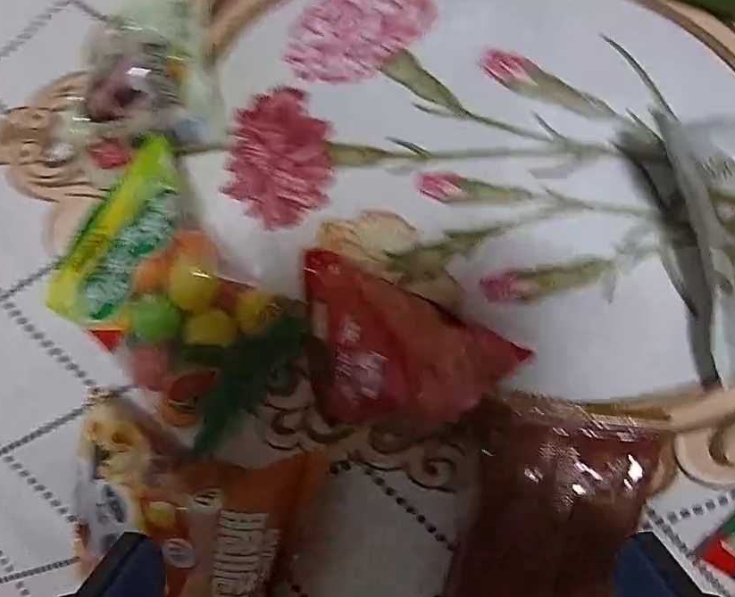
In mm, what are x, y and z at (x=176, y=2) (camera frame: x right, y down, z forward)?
(-74, -119, 184)

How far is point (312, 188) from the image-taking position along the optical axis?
0.19 meters

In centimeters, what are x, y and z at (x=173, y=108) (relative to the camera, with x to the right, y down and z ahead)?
(-7.1, -7.2, 18.7)

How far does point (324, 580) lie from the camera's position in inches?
7.17

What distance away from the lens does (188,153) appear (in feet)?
0.64

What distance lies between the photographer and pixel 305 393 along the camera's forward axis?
18.5 centimetres

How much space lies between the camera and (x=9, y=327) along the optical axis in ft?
0.62

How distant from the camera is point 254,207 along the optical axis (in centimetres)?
19.0

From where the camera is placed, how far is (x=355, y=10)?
7.16 inches

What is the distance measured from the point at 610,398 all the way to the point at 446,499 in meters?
0.07

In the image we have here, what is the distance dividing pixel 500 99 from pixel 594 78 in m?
0.03

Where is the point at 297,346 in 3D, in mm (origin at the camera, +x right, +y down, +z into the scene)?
(-23, 16, 183)

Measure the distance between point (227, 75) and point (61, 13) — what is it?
0.300 ft

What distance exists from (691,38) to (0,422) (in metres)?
0.30

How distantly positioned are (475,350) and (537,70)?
0.325ft

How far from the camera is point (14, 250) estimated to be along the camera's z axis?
0.19m

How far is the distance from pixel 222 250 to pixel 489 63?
114 mm

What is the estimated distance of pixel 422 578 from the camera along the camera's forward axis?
174 millimetres
